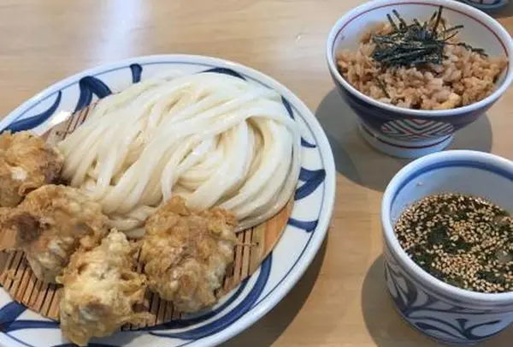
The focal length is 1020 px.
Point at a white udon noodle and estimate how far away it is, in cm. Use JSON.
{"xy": [185, 150], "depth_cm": 64.3}
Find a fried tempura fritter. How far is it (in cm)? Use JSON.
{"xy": [187, 254], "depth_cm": 57.2}
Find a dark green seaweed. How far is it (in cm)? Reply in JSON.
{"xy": [416, 41], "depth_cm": 68.2}
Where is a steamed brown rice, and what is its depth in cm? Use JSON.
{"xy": [422, 79], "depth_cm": 67.1}
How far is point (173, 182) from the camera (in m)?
0.633
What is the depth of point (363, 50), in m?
0.693
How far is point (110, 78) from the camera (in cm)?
71.6
